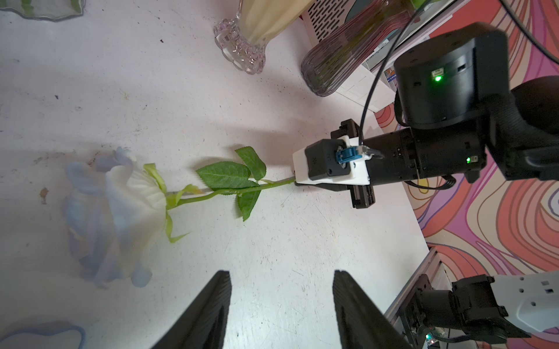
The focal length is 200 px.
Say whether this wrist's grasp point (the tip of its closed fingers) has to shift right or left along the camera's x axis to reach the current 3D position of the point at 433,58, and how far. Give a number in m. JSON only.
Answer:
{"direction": "right", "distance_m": 0.120}

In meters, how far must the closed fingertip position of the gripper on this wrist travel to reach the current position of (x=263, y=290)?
0.135

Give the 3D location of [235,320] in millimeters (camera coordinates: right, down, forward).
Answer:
(-42, 131, 182)

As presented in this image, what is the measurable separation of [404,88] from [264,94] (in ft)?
0.708

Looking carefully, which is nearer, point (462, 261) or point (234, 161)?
point (234, 161)

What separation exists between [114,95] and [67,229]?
0.373ft

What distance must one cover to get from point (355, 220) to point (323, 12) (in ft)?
1.689

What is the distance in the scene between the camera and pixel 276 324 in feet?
0.677

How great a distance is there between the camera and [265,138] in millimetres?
295

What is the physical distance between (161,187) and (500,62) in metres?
0.294

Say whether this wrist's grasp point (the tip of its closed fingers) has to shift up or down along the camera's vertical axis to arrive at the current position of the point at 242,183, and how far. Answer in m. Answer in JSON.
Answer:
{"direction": "up", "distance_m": 0.038}

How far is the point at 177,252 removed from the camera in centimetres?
17.1

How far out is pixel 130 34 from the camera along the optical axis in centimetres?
21.1

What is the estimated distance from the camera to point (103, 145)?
162 millimetres

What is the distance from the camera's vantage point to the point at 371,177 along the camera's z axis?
238 mm

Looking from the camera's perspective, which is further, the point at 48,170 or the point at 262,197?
the point at 262,197

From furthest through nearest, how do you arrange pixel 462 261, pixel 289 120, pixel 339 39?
pixel 462 261, pixel 339 39, pixel 289 120

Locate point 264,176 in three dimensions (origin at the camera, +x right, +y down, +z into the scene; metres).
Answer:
(-0.022, 0.006, 0.263)

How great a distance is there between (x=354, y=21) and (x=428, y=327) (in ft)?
1.921

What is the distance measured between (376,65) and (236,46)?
391 millimetres

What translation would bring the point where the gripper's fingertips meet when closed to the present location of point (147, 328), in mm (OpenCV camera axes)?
(-97, 57, 47)

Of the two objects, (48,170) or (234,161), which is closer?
(48,170)

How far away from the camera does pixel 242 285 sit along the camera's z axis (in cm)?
19.7

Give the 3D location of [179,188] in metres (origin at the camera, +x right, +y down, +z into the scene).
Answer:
(-0.098, 0.015, 0.190)

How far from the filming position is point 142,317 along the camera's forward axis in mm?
142

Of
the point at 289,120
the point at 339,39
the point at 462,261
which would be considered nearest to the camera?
the point at 289,120

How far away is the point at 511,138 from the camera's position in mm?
159
